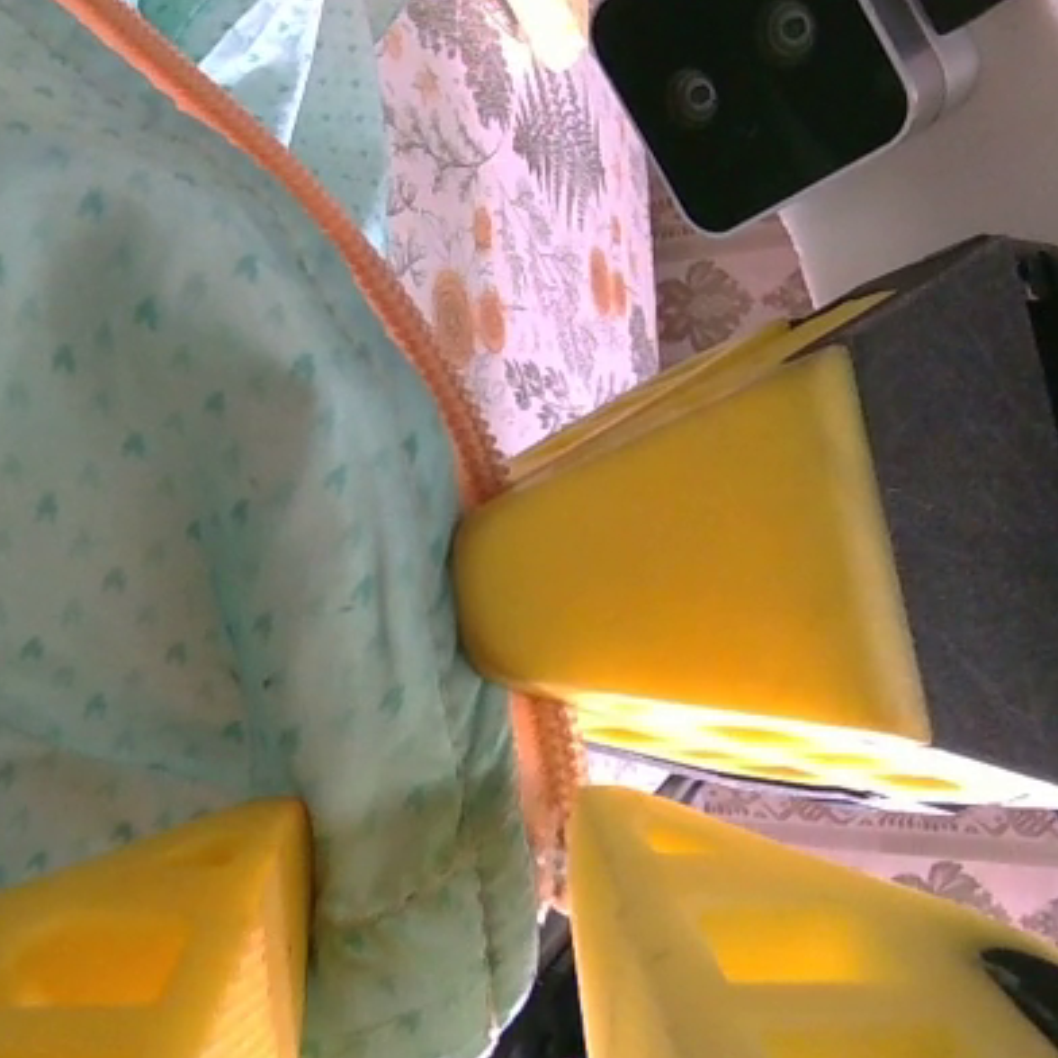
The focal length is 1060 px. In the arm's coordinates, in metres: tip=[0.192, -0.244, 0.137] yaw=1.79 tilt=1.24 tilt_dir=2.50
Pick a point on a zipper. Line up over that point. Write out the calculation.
Zipper: at (543, 732)
Spot straight below the gripper: (445, 842)
Error right in the picture ~ 0.011 m
Error up in the picture ~ 0.009 m
Picture right, in the arm's axes = (cos(yaw), sin(yaw)) = (cos(1.79), sin(1.79)) = (-0.217, 0.976)
Picture up, in the arm's axes = (-sin(yaw), cos(yaw)) = (-0.976, -0.217)
Move = error right * picture right + error up * picture up = 0.011 * (-0.217, 0.976) + 0.009 * (-0.976, -0.217) = (-0.011, 0.009) m
New position = tip + move = (0.192, -0.244) + (-0.011, 0.009) = (0.181, -0.235) m
Length of the move = sqrt((-0.011)**2 + 0.009**2) = 0.014 m
Already lined up (within 0.02 m)? 0.014 < 0.02, so yes
